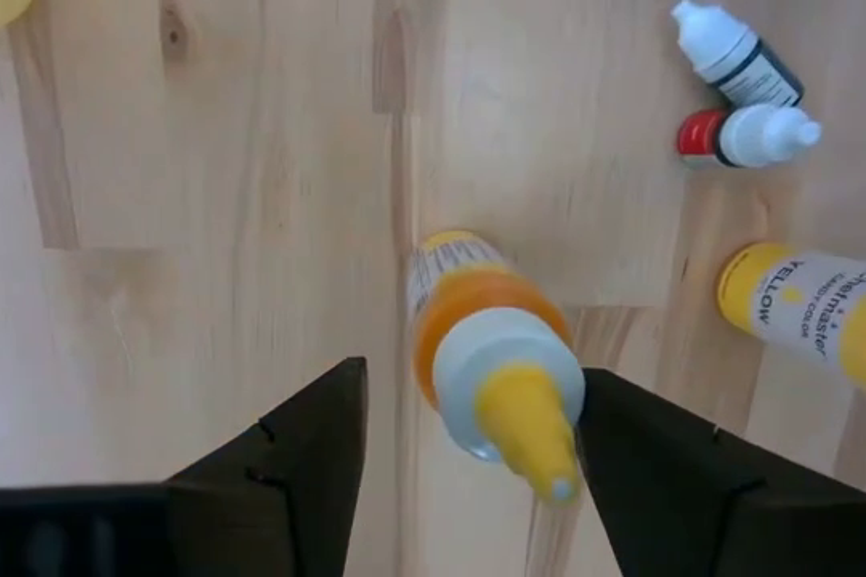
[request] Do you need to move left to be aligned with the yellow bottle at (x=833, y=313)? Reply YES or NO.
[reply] NO.
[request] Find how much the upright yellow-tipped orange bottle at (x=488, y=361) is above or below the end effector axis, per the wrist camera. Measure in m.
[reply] up: 0.013
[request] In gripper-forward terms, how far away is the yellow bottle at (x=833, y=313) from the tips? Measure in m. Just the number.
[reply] 0.036
